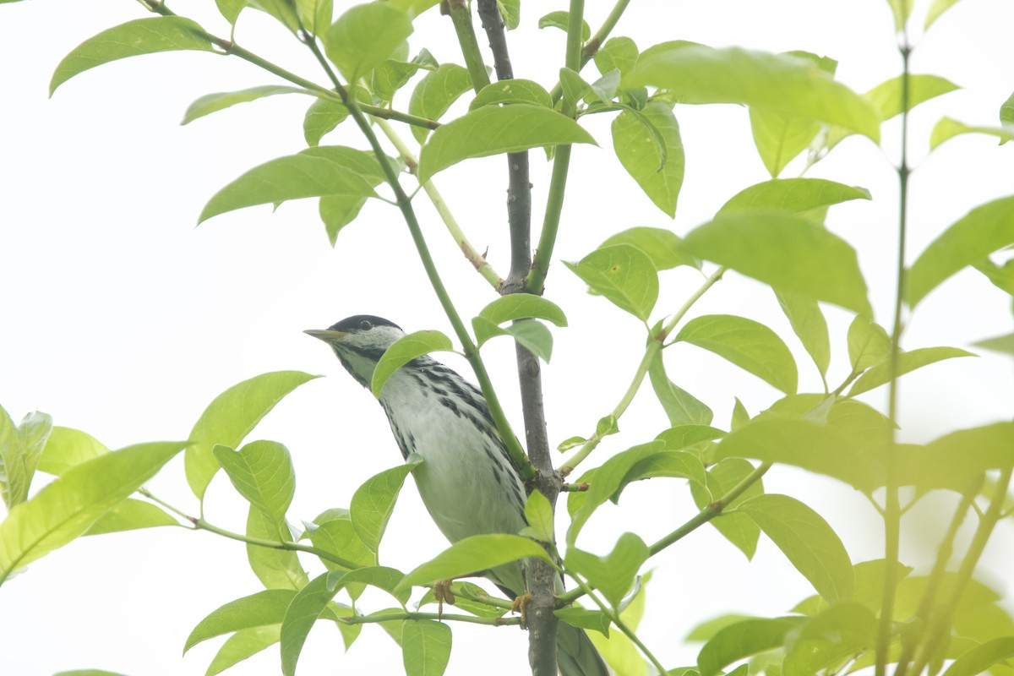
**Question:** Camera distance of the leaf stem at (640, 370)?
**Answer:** 48.2 centimeters

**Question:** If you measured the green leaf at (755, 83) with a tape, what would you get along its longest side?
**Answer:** 5.3 centimeters

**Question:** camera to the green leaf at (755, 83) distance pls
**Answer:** 33.4 centimeters

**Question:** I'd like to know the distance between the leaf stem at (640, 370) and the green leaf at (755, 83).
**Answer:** 16.2 centimeters

